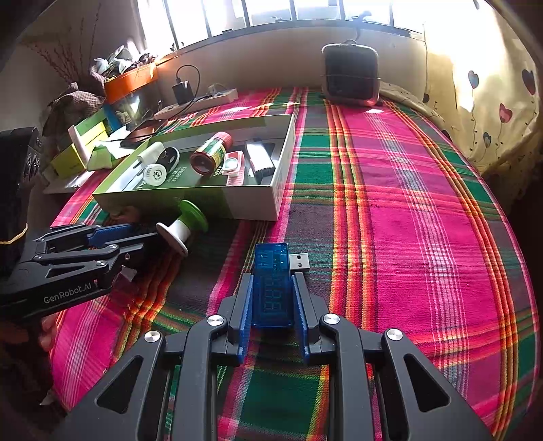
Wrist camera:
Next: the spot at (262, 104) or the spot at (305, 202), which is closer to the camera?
spot at (305, 202)
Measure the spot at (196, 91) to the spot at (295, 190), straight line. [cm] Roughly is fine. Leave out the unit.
65
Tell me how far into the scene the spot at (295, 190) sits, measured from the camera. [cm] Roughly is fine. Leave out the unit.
19
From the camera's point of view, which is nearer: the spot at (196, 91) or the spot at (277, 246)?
spot at (277, 246)
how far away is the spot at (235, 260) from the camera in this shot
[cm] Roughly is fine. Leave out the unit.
15
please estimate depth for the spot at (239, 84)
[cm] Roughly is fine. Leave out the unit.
55
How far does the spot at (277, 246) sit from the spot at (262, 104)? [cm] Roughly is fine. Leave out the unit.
39
